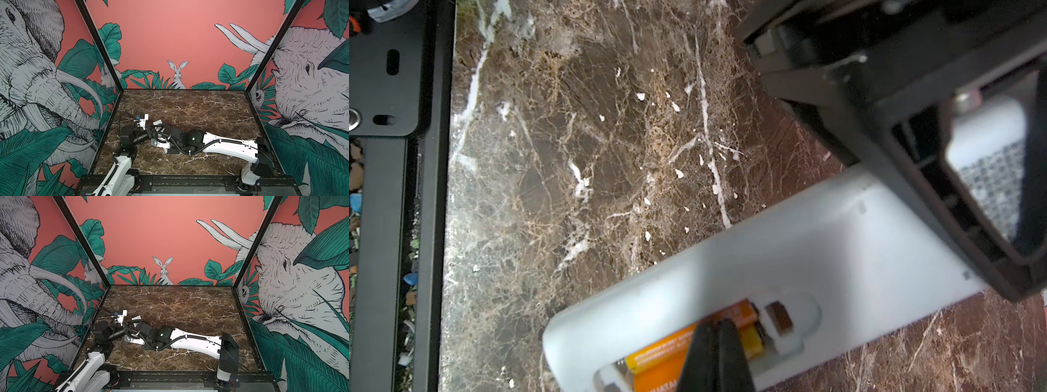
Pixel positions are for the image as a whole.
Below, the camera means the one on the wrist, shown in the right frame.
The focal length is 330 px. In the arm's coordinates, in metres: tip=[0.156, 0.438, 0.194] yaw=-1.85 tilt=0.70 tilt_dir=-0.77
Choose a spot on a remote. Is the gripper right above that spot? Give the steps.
Remote: at (830, 245)
Where the gripper would land: (624, 252)
Offset right in the image: about 0.029 m
Offset up in the image: about 0.026 m
Image right, in the arm's axes = (cos(yaw), sin(yaw)) = (cos(-1.85), sin(-1.85)) = (-0.276, -0.961)
Image up, in the arm's axes = (-sin(yaw), cos(yaw)) = (0.961, -0.276)
Move = offset right * image right + offset up * image up = 0.029 * (-0.276, -0.961) + 0.026 * (0.961, -0.276) = (0.017, -0.035) m
Goal = tip + move = (0.156, 0.438) + (0.017, -0.035) = (0.173, 0.403) m
Distance to move = sqrt(0.017^2 + (-0.035)^2) = 0.039 m
Lined up (within 0.02 m)? 0.039 >= 0.02, so no
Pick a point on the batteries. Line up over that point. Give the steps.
Batteries: at (655, 386)
Where the gripper would land: (624, 252)
Offset right in the image: about -0.012 m, ignoring height (the point only appears right of the landing spot because of the viewpoint)
Offset up in the image: about -0.015 m
Image right, in the arm's axes = (cos(yaw), sin(yaw)) = (cos(-1.85), sin(-1.85)) = (-0.276, -0.961)
Image up, in the arm's axes = (-sin(yaw), cos(yaw)) = (0.961, -0.276)
Move = offset right * image right + offset up * image up = -0.012 * (-0.276, -0.961) + (-0.015) * (0.961, -0.276) = (-0.011, 0.016) m
Goal = tip + move = (0.156, 0.438) + (-0.011, 0.016) = (0.145, 0.454) m
Distance to move = sqrt((-0.011)^2 + 0.016^2) = 0.019 m
Lined up already (within 0.02 m)? 0.019 < 0.02, so yes
